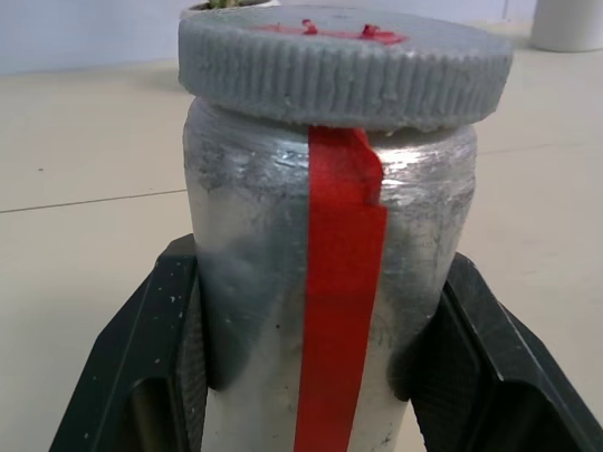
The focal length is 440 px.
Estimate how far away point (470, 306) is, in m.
0.065
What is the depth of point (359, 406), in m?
0.069
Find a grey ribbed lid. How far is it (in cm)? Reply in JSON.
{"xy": [432, 80], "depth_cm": 5.4}
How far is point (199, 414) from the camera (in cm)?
6.9
